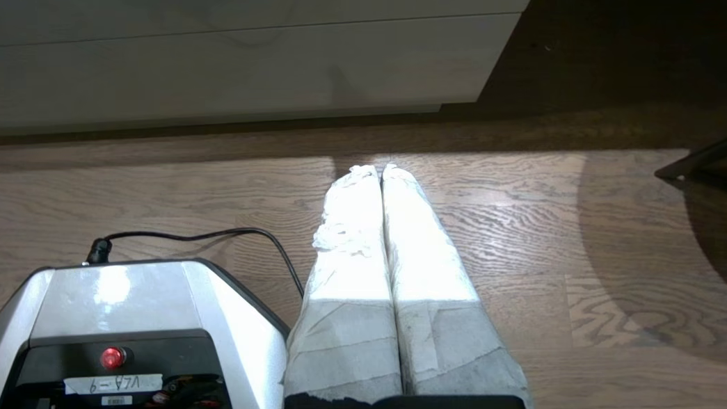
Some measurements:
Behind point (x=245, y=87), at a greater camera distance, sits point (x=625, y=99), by 16.4cm.
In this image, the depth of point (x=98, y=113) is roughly 78.0cm.
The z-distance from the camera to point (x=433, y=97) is 77.2cm.
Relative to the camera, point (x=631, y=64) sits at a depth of 89.6cm.
